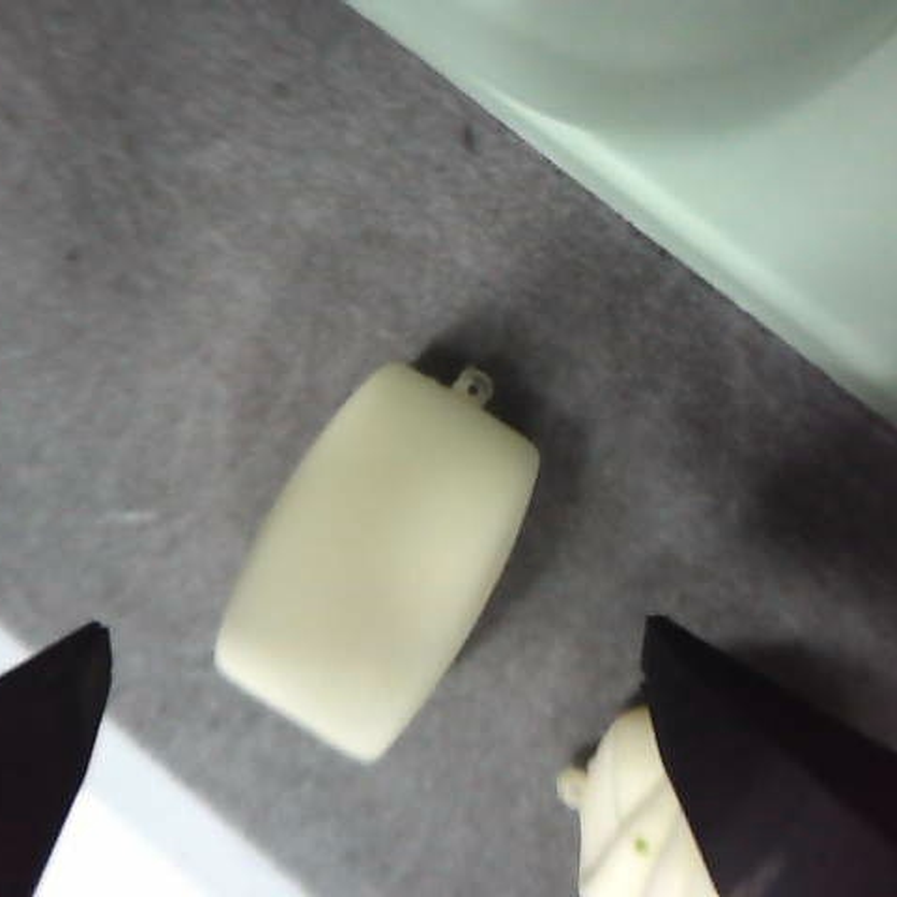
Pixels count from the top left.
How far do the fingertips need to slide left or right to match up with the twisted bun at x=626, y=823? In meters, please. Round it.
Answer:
Right: 0.04 m.
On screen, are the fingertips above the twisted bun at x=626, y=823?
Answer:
Yes.
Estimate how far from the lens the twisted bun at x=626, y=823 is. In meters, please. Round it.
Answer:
0.14 m.
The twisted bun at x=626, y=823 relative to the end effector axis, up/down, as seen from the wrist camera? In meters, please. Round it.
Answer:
Down: 0.04 m.
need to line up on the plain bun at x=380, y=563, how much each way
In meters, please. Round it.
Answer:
Left: 0.00 m and up: 0.01 m.
